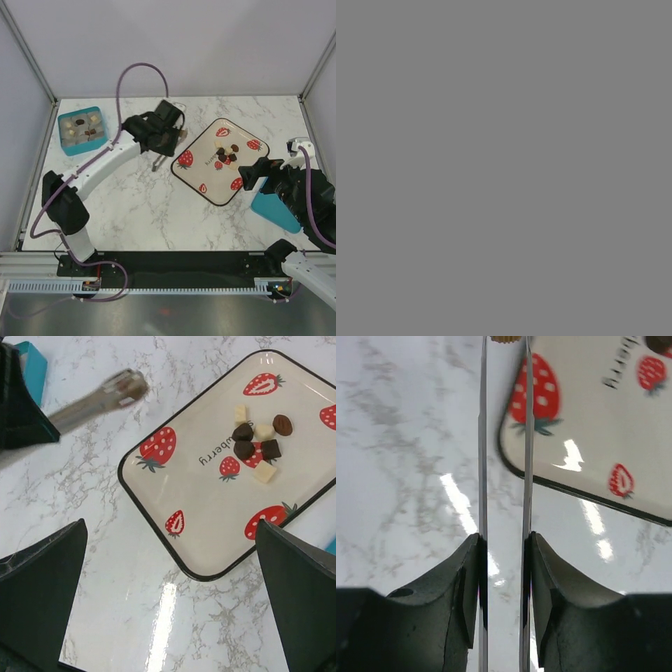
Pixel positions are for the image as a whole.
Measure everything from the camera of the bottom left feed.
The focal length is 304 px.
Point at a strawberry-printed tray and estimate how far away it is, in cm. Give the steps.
Location: (182, 531)
Endpoints: (154, 530), (334, 386)
Size in the image = sqrt((334 - 154)^2 + (530 - 386)^2) = 231 px
Actual size ≈ 35.5 cm
Distance from the camera = focal length * actual size / size in the image = 304 * 35.5 / 231 = 46.7 cm
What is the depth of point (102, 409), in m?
0.415
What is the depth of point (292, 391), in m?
0.494
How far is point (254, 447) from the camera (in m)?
0.468
